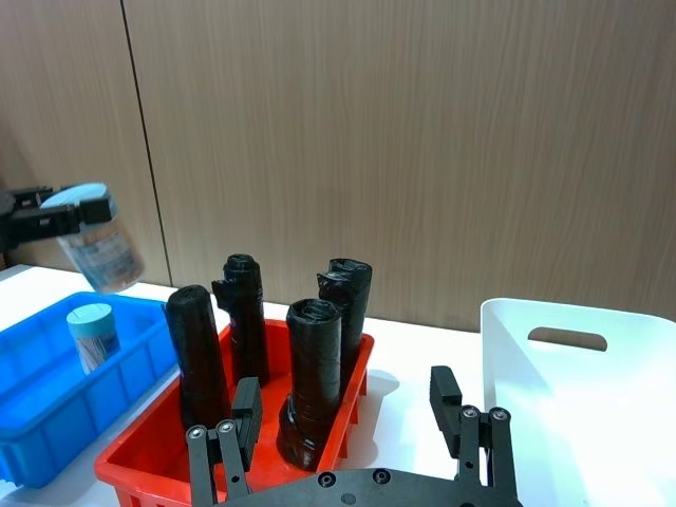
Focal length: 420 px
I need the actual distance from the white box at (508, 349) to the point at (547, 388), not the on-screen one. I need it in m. 0.063
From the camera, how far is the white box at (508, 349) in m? 0.475
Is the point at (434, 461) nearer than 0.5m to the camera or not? Yes.
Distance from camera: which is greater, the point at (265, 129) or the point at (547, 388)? point at (265, 129)
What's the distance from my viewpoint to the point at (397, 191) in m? 0.576
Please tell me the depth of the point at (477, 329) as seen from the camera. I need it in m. 0.613
